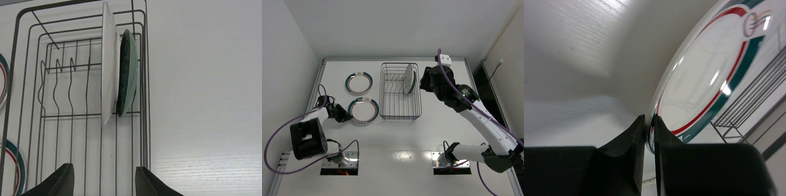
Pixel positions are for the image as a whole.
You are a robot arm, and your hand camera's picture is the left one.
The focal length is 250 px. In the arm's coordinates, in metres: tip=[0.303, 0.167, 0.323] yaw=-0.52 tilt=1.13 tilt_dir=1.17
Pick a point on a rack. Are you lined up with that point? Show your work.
Rack: at (144, 76)
Going straight down, the gripper lands at: (150, 192)
Offset right in the picture ≈ 0.001 m
Offset up in the picture ≈ 0.229 m
Picture right, in the arm's axes = (cos(yaw), sin(yaw)) = (cos(-0.52), sin(-0.52)) = (0.868, -0.497)
Picture up, in the arm's axes = (-sin(yaw), cos(yaw)) = (0.497, 0.868)
Move = offset right × picture right + offset up × picture up = 0.001 × (0.868, -0.497) + 0.229 × (0.497, 0.868) = (0.115, 0.198) m
New position = tip + move = (0.303, 0.167) + (0.115, 0.198) = (0.418, 0.365) m
Length of the move = √(0.115² + 0.198²) = 0.229 m
Lined up (within 0.02 m)? 0.229 ≥ 0.02, so no
